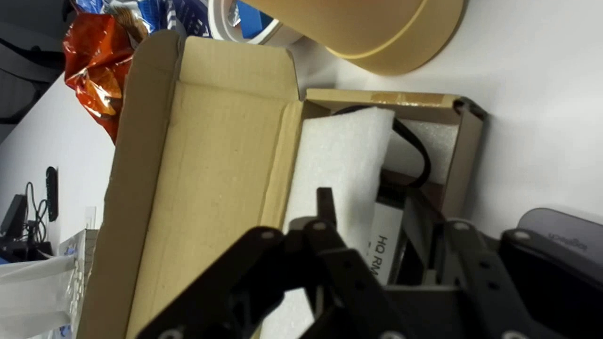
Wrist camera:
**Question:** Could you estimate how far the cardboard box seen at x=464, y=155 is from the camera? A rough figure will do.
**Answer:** ~199 mm.

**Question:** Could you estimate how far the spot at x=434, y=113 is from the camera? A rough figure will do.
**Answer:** ~206 mm.

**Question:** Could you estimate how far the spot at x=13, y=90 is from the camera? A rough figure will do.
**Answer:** ~2054 mm.

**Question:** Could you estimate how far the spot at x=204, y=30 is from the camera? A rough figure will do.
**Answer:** ~400 mm.

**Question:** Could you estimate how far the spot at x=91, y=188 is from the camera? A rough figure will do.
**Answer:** ~786 mm.

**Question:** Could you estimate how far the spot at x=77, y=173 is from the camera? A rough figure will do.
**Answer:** ~897 mm.

